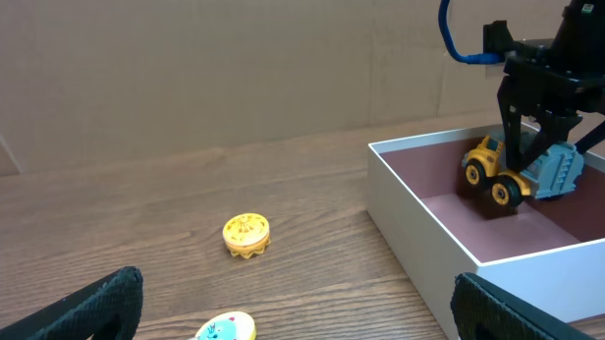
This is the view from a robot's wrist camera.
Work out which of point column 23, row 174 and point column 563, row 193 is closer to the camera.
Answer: point column 563, row 193
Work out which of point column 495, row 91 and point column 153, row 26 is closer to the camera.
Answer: point column 153, row 26
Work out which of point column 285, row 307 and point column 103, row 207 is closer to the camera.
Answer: point column 285, row 307
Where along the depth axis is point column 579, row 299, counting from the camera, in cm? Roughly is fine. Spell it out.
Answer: twenty-three centimetres
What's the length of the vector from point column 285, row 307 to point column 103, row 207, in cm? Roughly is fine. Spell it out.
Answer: thirty-two centimetres
